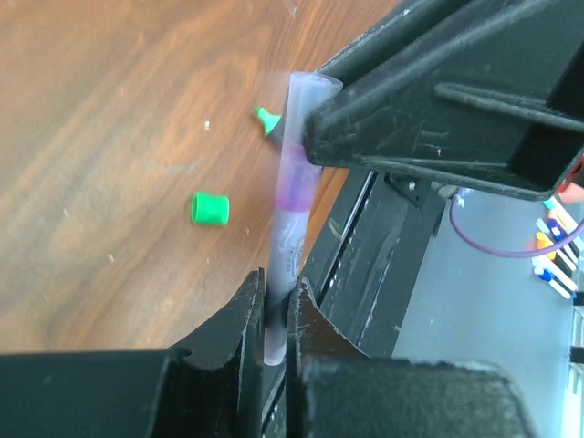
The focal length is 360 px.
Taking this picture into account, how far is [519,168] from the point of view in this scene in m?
0.112

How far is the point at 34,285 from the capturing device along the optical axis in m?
0.249

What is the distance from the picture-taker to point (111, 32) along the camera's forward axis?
311 mm

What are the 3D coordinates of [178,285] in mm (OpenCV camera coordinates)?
(-102, 54, 302)

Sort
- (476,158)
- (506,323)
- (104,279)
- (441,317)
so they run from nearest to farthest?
(476,158), (104,279), (441,317), (506,323)

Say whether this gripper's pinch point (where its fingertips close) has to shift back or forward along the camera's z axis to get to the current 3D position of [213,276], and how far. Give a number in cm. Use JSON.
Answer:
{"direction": "forward", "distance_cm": 17.2}

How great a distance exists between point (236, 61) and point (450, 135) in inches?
12.87

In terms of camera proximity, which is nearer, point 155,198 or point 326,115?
point 326,115

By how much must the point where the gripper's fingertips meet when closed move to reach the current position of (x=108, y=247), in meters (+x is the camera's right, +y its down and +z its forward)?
(-0.141, -0.004, 0.130)

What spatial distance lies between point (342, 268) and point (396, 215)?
0.372ft

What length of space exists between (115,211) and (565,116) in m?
0.292

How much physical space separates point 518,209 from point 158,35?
0.622m

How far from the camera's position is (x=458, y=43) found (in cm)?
8.8

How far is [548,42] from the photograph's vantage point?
95 mm

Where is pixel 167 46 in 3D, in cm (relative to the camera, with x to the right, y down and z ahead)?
(-12.5, -16.8, 33.8)

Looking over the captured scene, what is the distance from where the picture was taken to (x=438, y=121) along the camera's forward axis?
0.331 ft

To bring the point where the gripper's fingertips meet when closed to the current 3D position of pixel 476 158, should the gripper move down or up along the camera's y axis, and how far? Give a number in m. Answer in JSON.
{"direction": "up", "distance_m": 0.045}

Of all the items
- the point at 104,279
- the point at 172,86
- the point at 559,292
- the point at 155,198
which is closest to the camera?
the point at 104,279

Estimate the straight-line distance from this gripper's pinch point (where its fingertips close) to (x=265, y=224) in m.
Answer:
0.212

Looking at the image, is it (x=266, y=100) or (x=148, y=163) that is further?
(x=266, y=100)

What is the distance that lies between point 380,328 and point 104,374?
40.4 centimetres

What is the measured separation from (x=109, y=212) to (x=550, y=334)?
2.292ft

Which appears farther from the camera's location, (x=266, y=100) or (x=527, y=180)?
(x=266, y=100)

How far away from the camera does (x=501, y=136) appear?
108 mm

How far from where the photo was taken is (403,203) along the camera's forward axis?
0.468 meters

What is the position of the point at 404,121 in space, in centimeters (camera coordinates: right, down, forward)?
(2.9, -2.8, 9.7)

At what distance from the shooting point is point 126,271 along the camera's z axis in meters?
0.282
